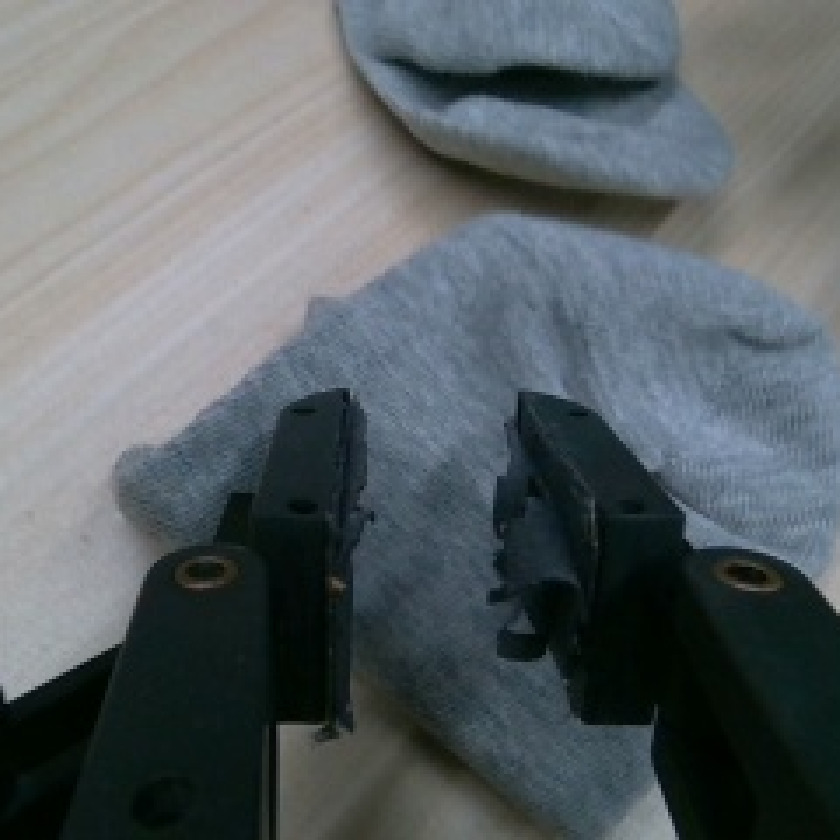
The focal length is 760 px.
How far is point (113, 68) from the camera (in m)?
0.17
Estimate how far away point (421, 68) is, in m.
0.16
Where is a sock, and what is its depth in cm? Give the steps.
Position in the image: (533, 89)
Endpoints: (383, 99), (694, 99)
Size in pixels = 694 − 383 = 311 px
Physical size ≈ 6.7 cm
Depth = focal length × physical size ÷ size in pixels = 760 × 6.7 ÷ 311 = 16.4 cm
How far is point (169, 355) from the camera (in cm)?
13.2
